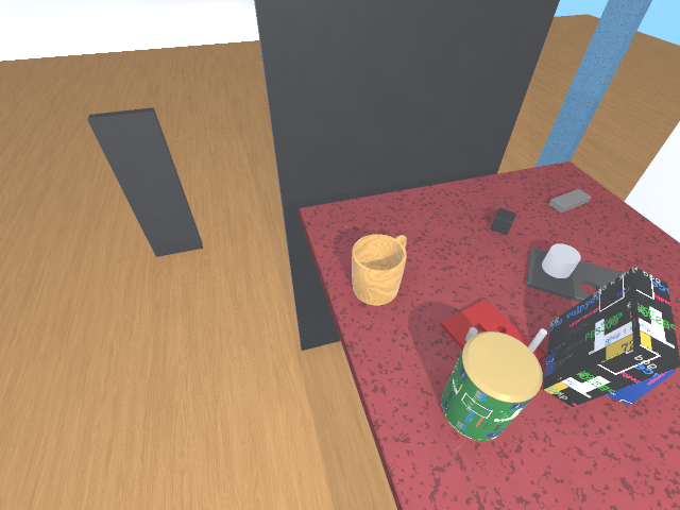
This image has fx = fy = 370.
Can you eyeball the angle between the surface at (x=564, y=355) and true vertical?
15°
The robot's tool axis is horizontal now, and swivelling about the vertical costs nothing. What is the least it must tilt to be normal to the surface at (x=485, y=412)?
0°
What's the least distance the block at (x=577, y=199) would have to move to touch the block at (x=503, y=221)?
10.9 centimeters
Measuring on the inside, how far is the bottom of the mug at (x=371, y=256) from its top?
7.3 centimeters
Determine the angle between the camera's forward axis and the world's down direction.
44°
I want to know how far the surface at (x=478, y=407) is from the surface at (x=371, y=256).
26.3 centimeters
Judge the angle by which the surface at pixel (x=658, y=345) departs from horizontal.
15°
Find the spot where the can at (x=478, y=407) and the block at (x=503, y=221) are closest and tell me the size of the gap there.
29.1 centimeters
